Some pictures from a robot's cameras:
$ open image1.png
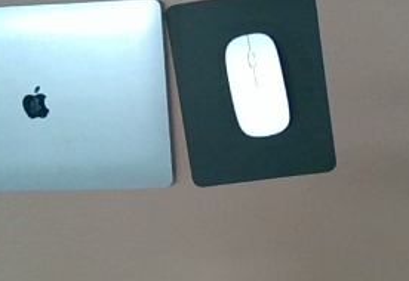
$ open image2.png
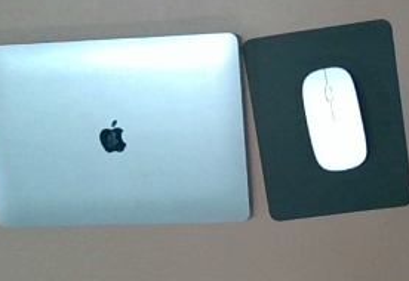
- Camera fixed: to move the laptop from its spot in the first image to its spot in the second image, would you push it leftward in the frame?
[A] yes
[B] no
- B
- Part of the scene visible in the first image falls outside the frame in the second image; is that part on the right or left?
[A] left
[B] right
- B
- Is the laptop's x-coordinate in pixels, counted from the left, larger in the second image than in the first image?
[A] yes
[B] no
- A
